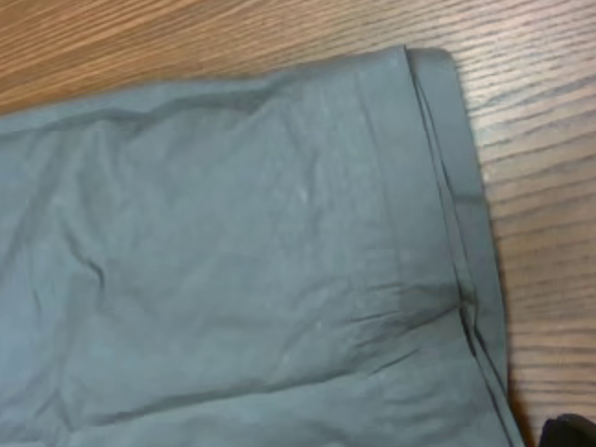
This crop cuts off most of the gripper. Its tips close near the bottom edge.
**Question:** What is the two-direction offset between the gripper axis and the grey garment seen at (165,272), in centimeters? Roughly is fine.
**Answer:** 6 centimeters to the left, then 12 centimeters down.

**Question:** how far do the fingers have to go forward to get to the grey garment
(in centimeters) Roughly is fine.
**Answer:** About 27 centimeters.

